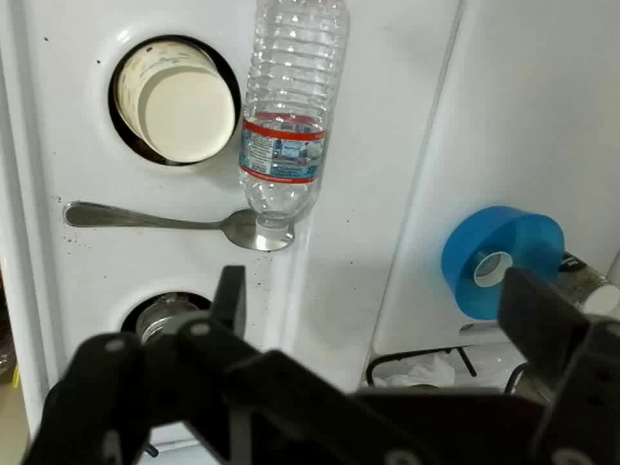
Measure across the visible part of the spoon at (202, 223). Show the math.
Real size: about 19.3 cm
Edge pixels: (66, 205), (293, 235)
Size in pixels = sqrt((293 - 66)^2 + (235 - 205)^2) = 229 px
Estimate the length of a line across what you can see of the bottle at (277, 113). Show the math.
Real size: about 6.8 cm
Edge pixels: (243, 109), (330, 121)
Size in pixels = sqrt((330 - 243)^2 + (121 - 109)^2) = 88 px
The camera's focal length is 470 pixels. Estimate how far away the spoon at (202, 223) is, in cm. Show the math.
Depth = focal length * real size / size in pixels = 470 * 19.3 / 229 = 39.6 cm
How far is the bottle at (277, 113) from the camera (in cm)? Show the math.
Depth = focal length * real size / size in pixels = 470 * 6.8 / 88 = 36.3 cm
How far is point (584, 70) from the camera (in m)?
0.433
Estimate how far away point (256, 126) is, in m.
0.351
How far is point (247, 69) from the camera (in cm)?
36.4
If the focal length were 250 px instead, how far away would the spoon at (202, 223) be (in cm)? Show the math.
Depth = focal length * real size / size in pixels = 250 * 19.3 / 229 = 21.1 cm
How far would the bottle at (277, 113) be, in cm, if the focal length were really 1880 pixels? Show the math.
Depth = focal length * real size / size in pixels = 1880 * 6.8 / 88 = 145.3 cm
